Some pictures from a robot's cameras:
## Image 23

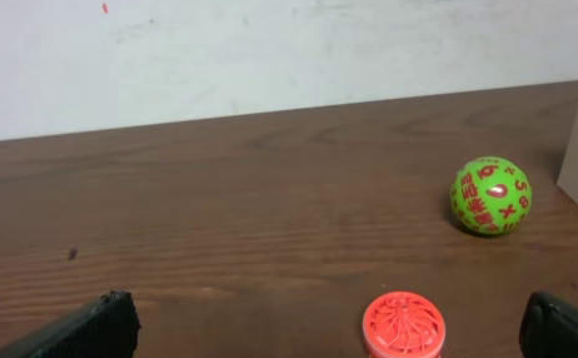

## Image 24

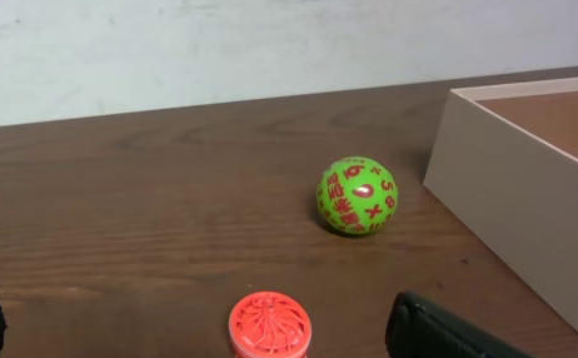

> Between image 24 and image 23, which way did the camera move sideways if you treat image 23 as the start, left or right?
right
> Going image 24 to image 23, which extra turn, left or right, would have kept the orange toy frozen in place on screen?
right
